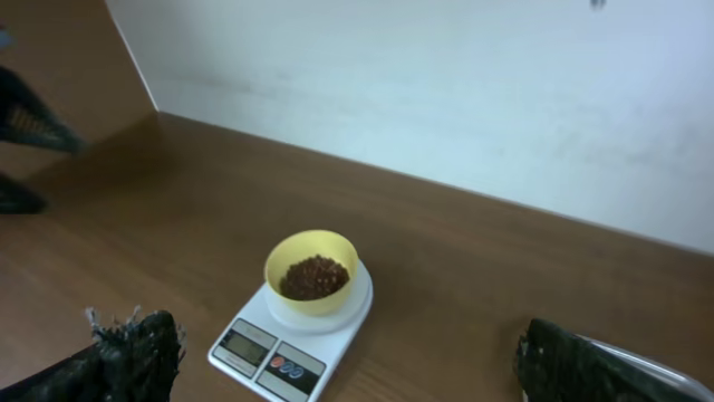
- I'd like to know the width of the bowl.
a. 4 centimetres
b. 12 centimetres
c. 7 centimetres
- b
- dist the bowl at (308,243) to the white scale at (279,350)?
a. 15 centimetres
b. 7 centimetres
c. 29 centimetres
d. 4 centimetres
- a
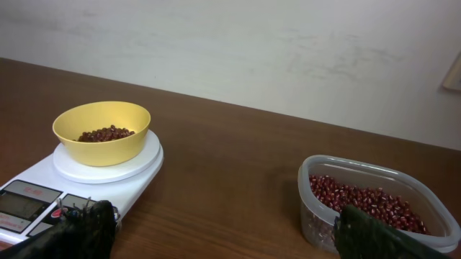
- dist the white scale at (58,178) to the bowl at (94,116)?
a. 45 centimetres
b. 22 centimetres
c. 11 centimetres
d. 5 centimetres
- c
